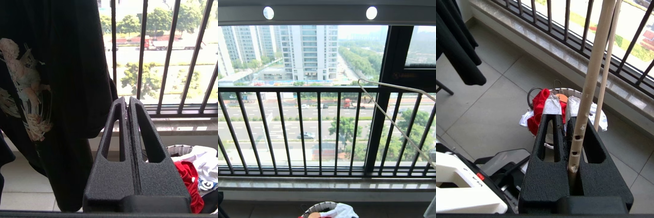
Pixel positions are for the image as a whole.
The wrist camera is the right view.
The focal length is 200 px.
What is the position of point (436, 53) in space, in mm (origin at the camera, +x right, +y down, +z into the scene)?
(-539, -277, 985)

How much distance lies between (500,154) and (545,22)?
2.888 ft

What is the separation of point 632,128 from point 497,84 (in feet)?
3.40

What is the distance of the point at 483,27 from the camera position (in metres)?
1.77

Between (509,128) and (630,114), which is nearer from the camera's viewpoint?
(630,114)

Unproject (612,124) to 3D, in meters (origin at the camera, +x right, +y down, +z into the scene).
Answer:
(0.462, 0.103, 1.343)

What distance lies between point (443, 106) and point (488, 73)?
0.43 metres

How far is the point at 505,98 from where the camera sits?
58.73 inches

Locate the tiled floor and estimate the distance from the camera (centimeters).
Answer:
(479,99), 150.1 centimeters

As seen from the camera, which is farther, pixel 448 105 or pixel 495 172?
pixel 448 105

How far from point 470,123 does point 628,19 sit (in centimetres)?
117.9

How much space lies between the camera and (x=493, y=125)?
1.42 m

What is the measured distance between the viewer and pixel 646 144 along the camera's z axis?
4.183 feet

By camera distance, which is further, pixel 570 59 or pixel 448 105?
pixel 448 105

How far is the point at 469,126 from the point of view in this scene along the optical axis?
1.43m

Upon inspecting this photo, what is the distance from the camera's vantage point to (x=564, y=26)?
1.14 meters

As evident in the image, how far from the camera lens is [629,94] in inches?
44.59

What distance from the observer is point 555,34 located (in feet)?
4.13
